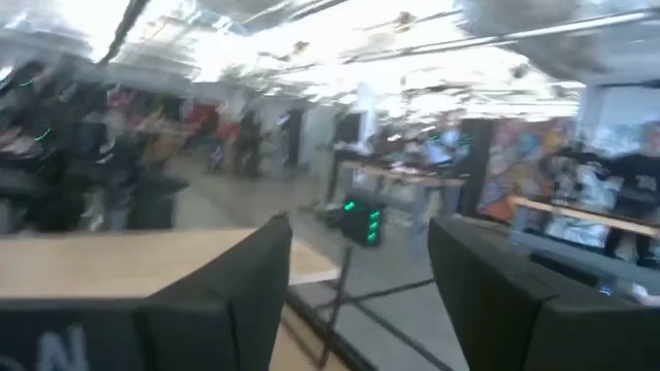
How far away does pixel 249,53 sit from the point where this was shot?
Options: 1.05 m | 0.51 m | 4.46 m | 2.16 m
4.46 m

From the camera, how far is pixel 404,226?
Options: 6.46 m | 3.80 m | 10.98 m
3.80 m

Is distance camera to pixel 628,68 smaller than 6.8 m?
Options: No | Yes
Yes

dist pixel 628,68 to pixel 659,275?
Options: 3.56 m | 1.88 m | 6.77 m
1.88 m

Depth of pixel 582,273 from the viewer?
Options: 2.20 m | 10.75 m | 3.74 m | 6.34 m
2.20 m

